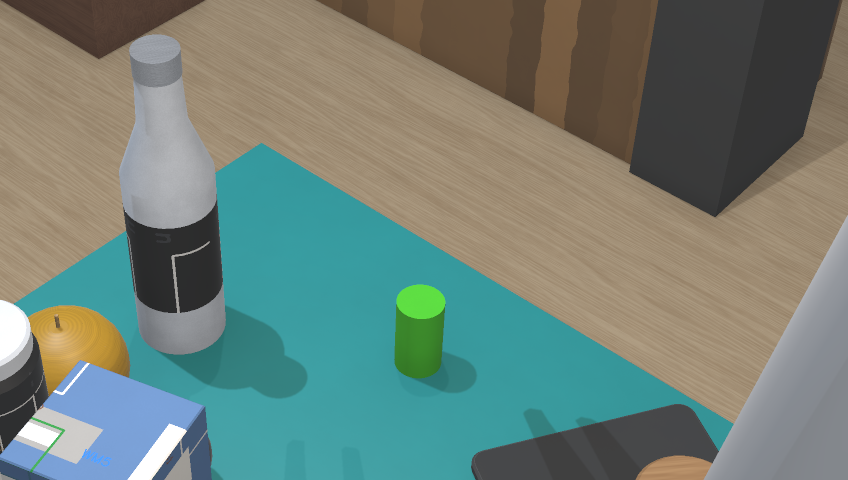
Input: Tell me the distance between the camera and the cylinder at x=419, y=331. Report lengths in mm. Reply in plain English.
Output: 978 mm from the camera.
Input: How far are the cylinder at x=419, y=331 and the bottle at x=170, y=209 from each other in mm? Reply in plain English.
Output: It's about 180 mm.
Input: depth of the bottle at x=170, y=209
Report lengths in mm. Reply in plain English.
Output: The depth is 928 mm.
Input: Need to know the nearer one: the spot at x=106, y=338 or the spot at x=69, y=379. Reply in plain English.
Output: The spot at x=69, y=379 is the nearer one.
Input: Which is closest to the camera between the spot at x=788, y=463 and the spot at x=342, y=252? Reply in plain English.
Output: It looks like the spot at x=788, y=463 is nearer.
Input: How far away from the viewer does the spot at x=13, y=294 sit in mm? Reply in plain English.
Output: Maybe 2085 mm.
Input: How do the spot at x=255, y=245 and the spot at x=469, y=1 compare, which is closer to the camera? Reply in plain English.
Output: The nearer one is the spot at x=255, y=245.
